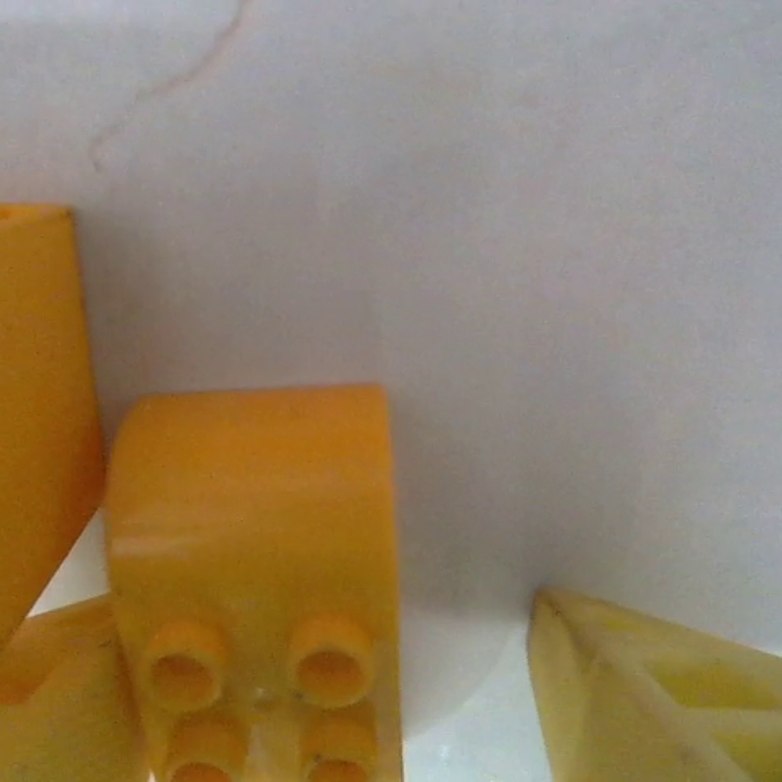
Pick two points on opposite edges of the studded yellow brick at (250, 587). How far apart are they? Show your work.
Physical size ≈ 3.0 cm
Edge pixels: (111, 592), (397, 583)
Size in the image = √((397 − 111)² + (592 − 583)²) = 286 px
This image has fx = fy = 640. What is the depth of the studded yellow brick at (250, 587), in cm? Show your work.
Depth = focal length × physical size / size in the image = 640 × 3.0 / 286 = 6.7 cm
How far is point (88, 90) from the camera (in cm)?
6.8
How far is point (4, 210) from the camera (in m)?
0.069
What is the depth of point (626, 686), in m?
0.065
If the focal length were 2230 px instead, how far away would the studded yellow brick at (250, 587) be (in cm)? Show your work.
Depth = focal length × physical size / size in the image = 2230 × 3.0 / 286 = 23.4 cm
